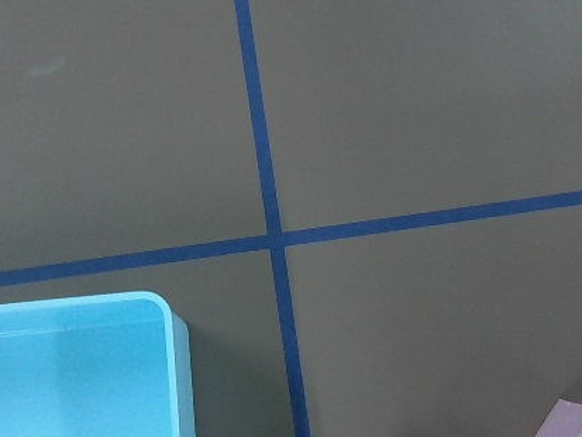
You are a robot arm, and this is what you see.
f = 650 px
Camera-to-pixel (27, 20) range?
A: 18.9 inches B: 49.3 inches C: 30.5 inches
A
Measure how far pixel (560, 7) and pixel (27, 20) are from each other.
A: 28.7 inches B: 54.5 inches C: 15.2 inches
C
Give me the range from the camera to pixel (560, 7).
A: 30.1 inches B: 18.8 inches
B
